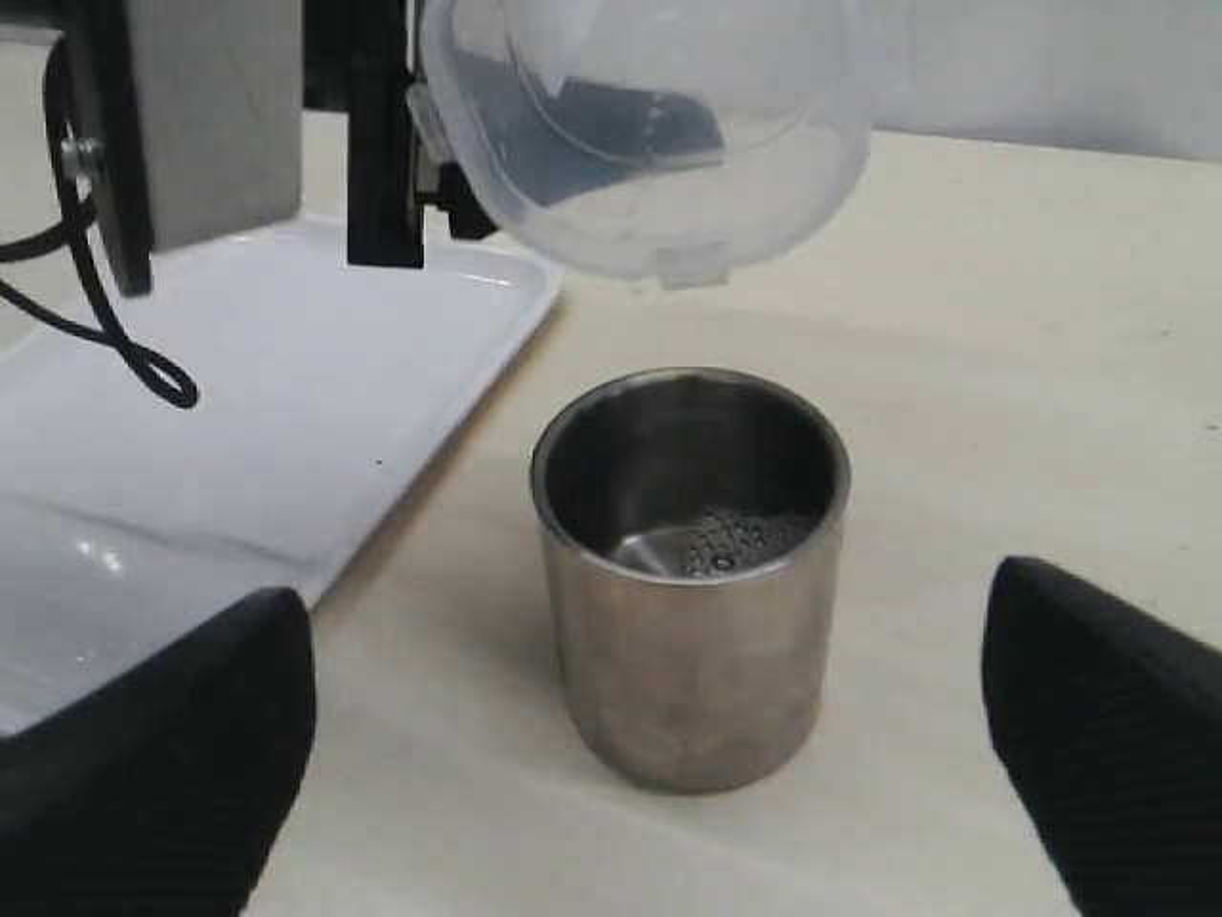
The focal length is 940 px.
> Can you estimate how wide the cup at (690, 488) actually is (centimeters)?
6.4 centimeters.
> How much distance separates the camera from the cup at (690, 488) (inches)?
10.0 inches.
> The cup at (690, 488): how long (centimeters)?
10.5 centimeters.
